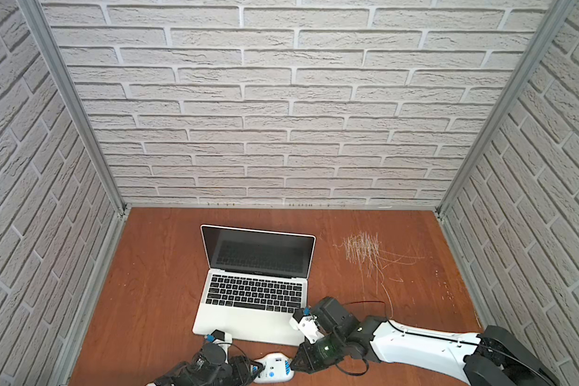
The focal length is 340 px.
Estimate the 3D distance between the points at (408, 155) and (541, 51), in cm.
39.2
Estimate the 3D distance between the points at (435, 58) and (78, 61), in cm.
91.8
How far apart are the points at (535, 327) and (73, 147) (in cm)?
132.5
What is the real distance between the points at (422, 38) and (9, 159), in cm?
99.1
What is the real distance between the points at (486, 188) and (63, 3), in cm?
122.9
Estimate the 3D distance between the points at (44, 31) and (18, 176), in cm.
35.9
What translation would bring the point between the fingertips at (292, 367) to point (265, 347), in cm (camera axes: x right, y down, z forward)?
-6.7, -2.7, 6.8
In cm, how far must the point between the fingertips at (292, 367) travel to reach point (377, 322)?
28.6
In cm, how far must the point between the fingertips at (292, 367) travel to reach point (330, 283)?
30.3
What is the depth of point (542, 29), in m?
0.80
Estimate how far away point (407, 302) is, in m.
1.00
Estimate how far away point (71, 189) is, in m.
0.96
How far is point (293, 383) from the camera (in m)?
0.84
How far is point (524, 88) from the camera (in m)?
0.89
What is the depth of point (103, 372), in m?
0.86
